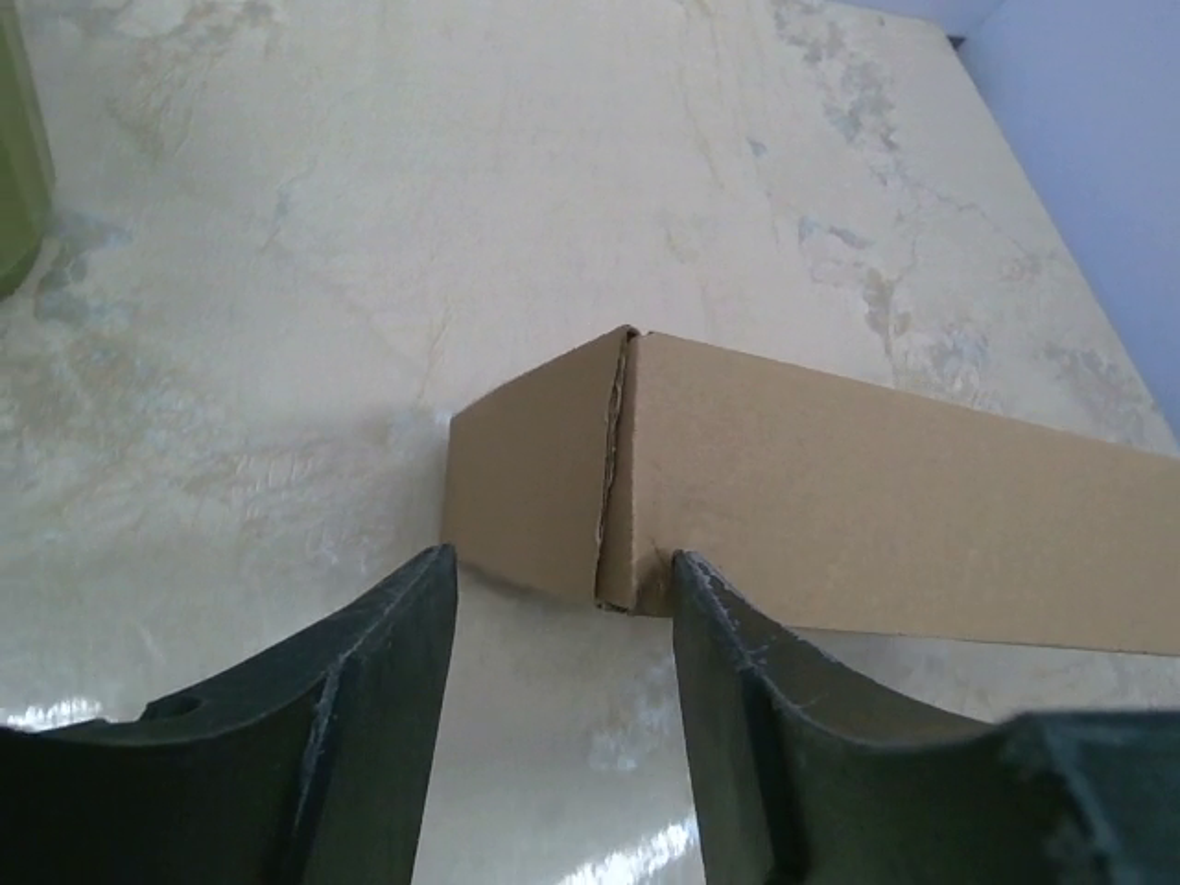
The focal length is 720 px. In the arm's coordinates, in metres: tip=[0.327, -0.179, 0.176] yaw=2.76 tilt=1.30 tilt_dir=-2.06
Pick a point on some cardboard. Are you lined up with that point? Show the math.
Cardboard: pixel (861, 507)
Spot straight below the gripper: (421, 674)
Error right in the image ≈ 0.081 m
Error up in the image ≈ 0.023 m
Image right, in the arm's axes = (cos(yaw), sin(yaw)) = (cos(2.76), sin(2.76)) = (-0.928, 0.372)
Image up, in the arm's axes = (-sin(yaw), cos(yaw)) = (-0.372, -0.928)
Move = error right · image right + error up · image up = 0.081 · (-0.928, 0.372) + 0.023 · (-0.372, -0.928) = (-0.084, 0.009) m
Goal = tip + move = (0.327, -0.179) + (-0.084, 0.009) = (0.243, -0.170) m
Distance to move = √((-0.084)² + 0.009²) = 0.084 m
Lined up (within 0.02 m)? 0.084 ≥ 0.02, so no
